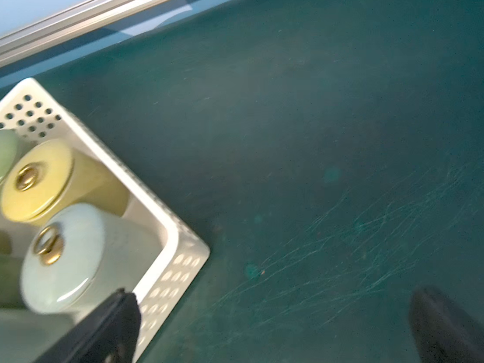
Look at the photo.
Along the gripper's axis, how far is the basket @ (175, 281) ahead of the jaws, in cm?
12.1

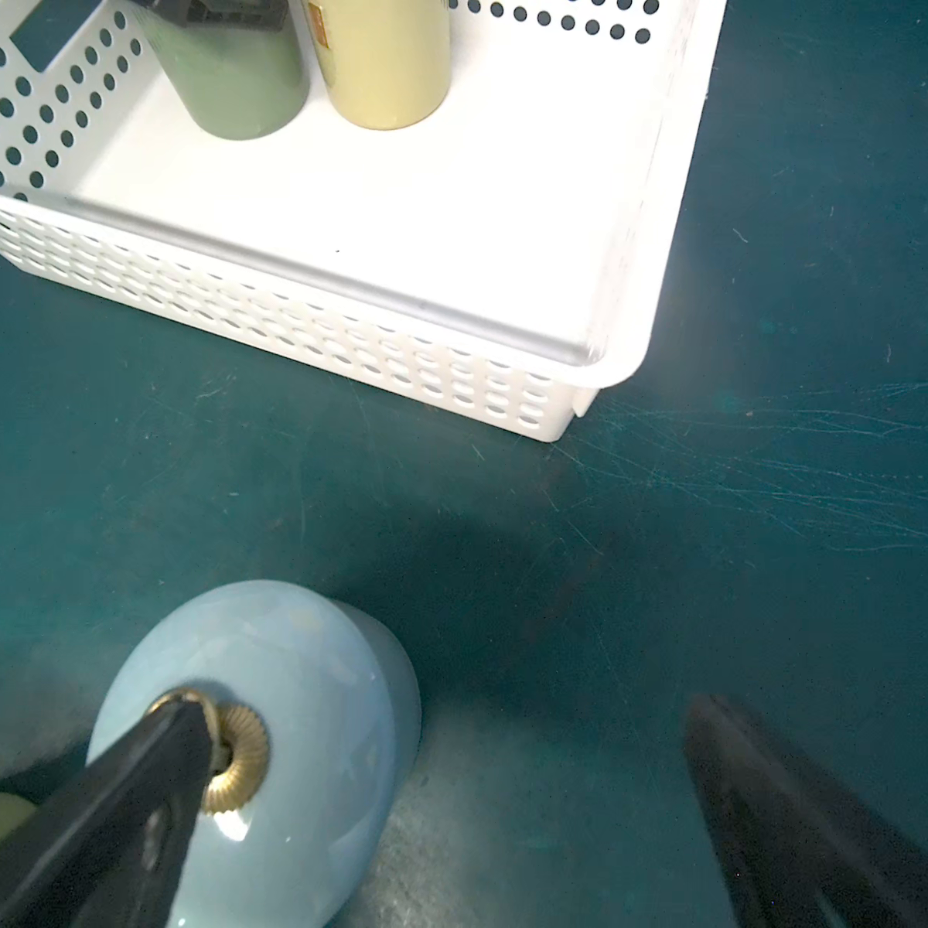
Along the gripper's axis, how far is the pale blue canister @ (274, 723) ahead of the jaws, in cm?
2.6

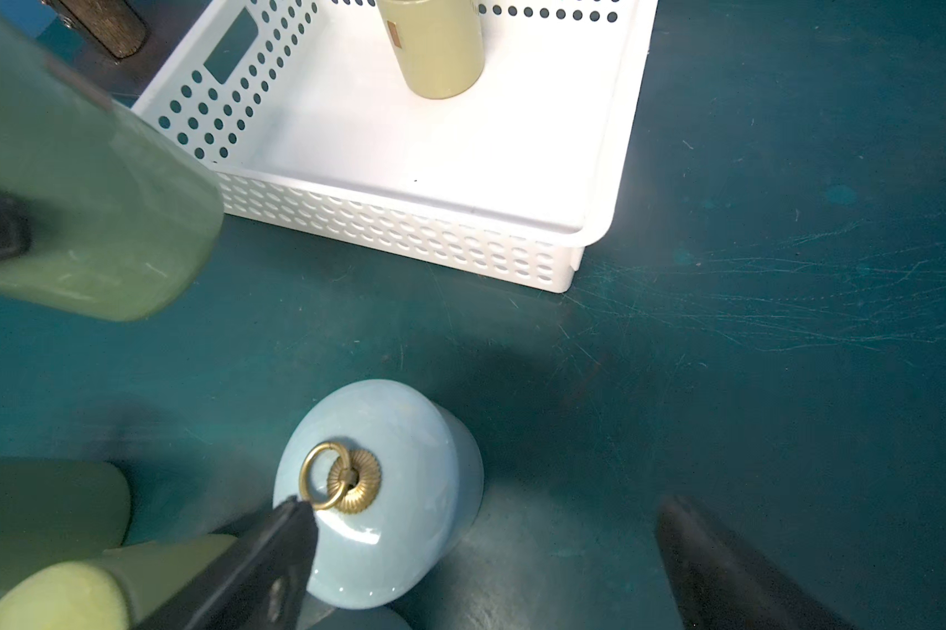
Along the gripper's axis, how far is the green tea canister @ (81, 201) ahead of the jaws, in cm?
6.4

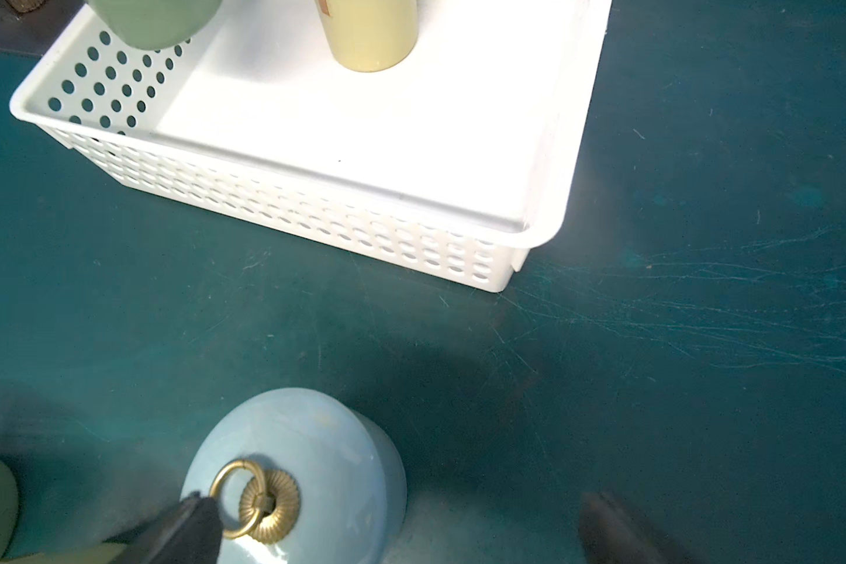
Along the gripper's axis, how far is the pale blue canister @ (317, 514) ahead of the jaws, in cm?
3.3

